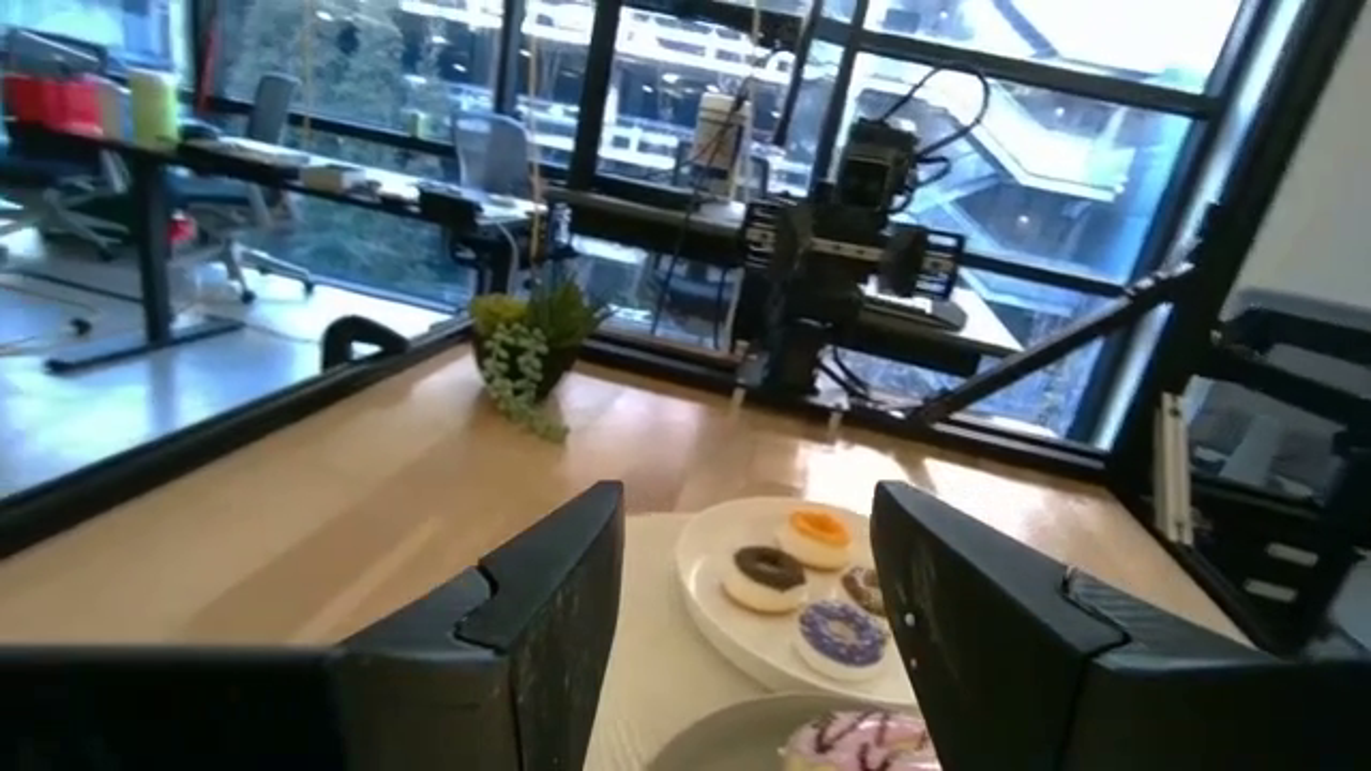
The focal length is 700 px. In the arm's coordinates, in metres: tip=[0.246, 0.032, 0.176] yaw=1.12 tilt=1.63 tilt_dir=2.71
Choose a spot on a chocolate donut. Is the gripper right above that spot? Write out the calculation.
Chocolate donut: at (767, 566)
Going straight down, the gripper lands: below the image
Error right in the image ≈ 0.067 m
Error up in the image ≈ 0.269 m
Image right, in the arm's axes = (cos(yaw), sin(yaw)) = (cos(1.12), sin(1.12)) = (0.436, 0.900)
Image up, in the arm's axes = (-sin(yaw), cos(yaw)) = (-0.900, 0.436)
Move = error right · image right + error up · image up = 0.067 · (0.436, 0.900) + 0.269 · (-0.900, 0.436) = (-0.213, 0.178) m
Goal = tip + move = (0.246, 0.032) + (-0.213, 0.178) = (0.033, 0.210) m
Length of the move = √((-0.213)² + 0.178²) = 0.278 m
Lined up (within 0.02 m)? 0.278 ≥ 0.02, so no
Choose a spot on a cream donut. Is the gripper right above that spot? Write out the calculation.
Cream donut: at (872, 739)
Going straight down, the gripper lands: below the image
Error right in the image ≈ 0.098 m
Error up in the image ≈ 0.134 m
Image right, in the arm's axes = (cos(yaw), sin(yaw)) = (cos(1.12), sin(1.12)) = (0.436, 0.900)
Image up, in the arm's axes = (-sin(yaw), cos(yaw)) = (-0.900, 0.436)
Move = error right · image right + error up · image up = 0.098 · (0.436, 0.900) + 0.134 · (-0.900, 0.436) = (-0.078, 0.147) m
Goal = tip + move = (0.246, 0.032) + (-0.078, 0.147) = (0.168, 0.179) m
Length of the move = √((-0.078)² + 0.147²) = 0.166 m
Lined up (within 0.02 m)? 0.166 ≥ 0.02, so no
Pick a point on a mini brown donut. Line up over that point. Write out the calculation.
Mini brown donut: at (860, 579)
Going straight down, the gripper lands: below the image
Error right in the image ≈ 0.128 m
Error up in the image ≈ 0.279 m
Image right, in the arm's axes = (cos(yaw), sin(yaw)) = (cos(1.12), sin(1.12)) = (0.436, 0.900)
Image up, in the arm's axes = (-sin(yaw), cos(yaw)) = (-0.900, 0.436)
Move = error right · image right + error up · image up = 0.128 · (0.436, 0.900) + 0.279 · (-0.900, 0.436) = (-0.195, 0.237) m
Goal = tip + move = (0.246, 0.032) + (-0.195, 0.237) = (0.051, 0.269) m
Length of the move = √((-0.195)² + 0.237²) = 0.307 m
Lined up to begin with (within 0.02 m)? 0.307 ≥ 0.02, so no
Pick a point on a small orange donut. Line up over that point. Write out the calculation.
Small orange donut: at (817, 525)
Going straight down, the gripper lands: below the image
Error right in the image ≈ 0.105 m
Error up in the image ≈ 0.324 m
Image right, in the arm's axes = (cos(yaw), sin(yaw)) = (cos(1.12), sin(1.12)) = (0.436, 0.900)
Image up, in the arm's axes = (-sin(yaw), cos(yaw)) = (-0.900, 0.436)
Move = error right · image right + error up · image up = 0.105 · (0.436, 0.900) + 0.324 · (-0.900, 0.436) = (-0.246, 0.236) m
Goal = tip + move = (0.246, 0.032) + (-0.246, 0.236) = (0.000, 0.268) m
Length of the move = √((-0.246)² + 0.236²) = 0.341 m
Lined up to begin with (within 0.02 m)? 0.341 ≥ 0.02, so no
